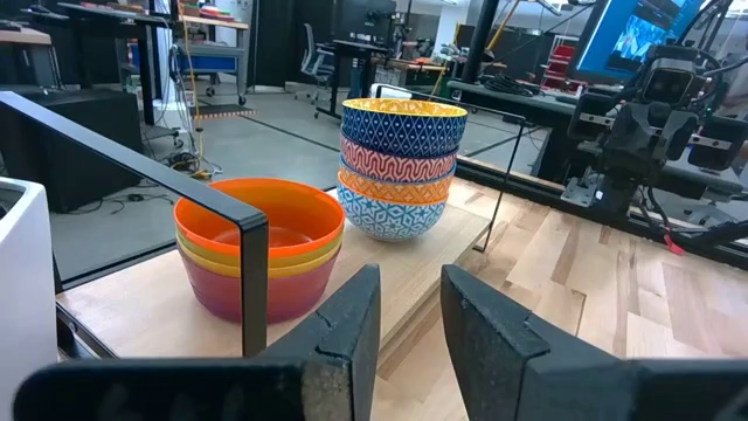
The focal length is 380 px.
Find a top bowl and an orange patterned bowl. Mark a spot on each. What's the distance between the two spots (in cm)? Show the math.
Top bowl: pixel (403, 128), depth ≈ 32.4 cm
Orange patterned bowl: pixel (429, 192), depth ≈ 35.6 cm
Offset in the image plane ≈ 5.9 cm
Depth offset = 35.6 - 32.4 = 3.2 cm
Distance = sqrt(offset in the image plane^2 + depth offset^2) = sqrt(5.9^2 + 3.2^2) = 6.7 cm
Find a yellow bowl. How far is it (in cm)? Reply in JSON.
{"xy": [229, 270], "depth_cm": 23.8}
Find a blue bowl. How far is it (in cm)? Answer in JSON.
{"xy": [390, 221], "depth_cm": 36.1}
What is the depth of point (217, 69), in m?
4.55
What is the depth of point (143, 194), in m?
2.39
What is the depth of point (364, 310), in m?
0.07
